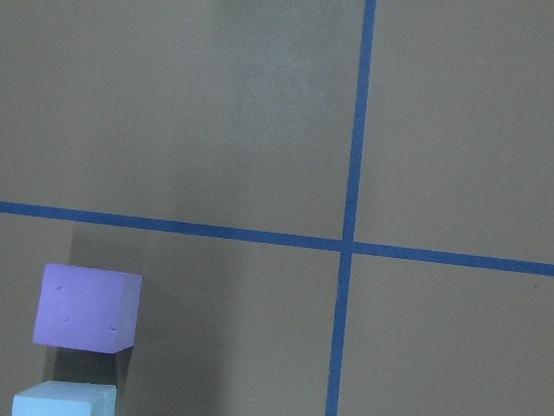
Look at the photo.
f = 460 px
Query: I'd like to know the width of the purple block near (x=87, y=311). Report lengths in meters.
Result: It's about 0.075 m across.
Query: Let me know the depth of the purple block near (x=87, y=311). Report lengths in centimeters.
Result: It's 34.6 cm away.
